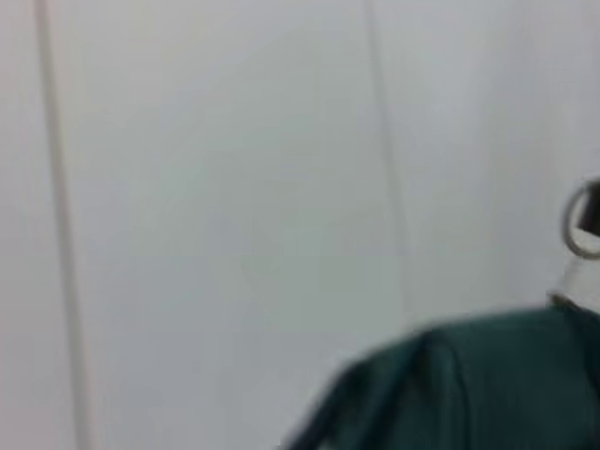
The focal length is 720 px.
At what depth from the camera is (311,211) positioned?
664 millimetres

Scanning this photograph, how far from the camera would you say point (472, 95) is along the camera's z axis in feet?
3.01

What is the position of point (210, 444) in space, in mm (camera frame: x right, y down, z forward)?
(-68, 166, 540)

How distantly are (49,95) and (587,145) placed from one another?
0.92 m

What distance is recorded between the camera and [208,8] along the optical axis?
0.61 m

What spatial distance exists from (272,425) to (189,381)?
9.3 centimetres

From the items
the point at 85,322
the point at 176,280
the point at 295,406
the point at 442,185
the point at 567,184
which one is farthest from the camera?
the point at 567,184

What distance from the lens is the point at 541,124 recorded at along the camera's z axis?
41.35 inches

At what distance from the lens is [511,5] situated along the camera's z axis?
1042mm

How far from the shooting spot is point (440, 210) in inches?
32.39

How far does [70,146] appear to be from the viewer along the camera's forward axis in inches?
19.34

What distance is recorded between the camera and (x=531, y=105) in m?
1.04

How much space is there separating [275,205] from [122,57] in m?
0.18

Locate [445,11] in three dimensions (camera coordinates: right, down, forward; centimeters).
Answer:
(17.8, -26.2, 90.3)

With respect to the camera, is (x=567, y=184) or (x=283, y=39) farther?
(x=567, y=184)

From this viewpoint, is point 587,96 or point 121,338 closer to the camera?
point 121,338

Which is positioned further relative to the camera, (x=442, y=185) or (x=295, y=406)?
(x=442, y=185)

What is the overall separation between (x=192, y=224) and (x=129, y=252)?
0.06 meters

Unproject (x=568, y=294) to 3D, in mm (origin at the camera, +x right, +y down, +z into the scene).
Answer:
(374, 97, 1027)

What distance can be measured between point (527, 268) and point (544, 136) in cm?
21.4

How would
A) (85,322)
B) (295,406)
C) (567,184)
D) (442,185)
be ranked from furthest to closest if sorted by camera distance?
(567,184)
(442,185)
(295,406)
(85,322)

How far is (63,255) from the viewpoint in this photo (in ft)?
1.55
